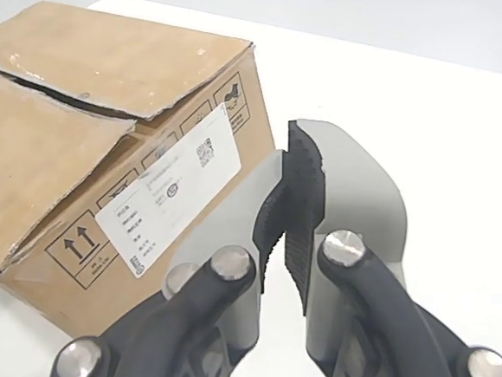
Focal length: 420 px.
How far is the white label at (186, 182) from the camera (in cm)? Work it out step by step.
Physical size ~ 12.5 cm
Opposite edges: (115, 248), (233, 139)
Size in the image = sqrt((233 - 115)**2 + (248 - 139)**2) = 161 px
Depth = focal length * physical size / size in the image = 420 * 12.5 / 161 = 32.6 cm
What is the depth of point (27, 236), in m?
0.229
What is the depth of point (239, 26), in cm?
70.5
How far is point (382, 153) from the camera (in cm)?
46.0
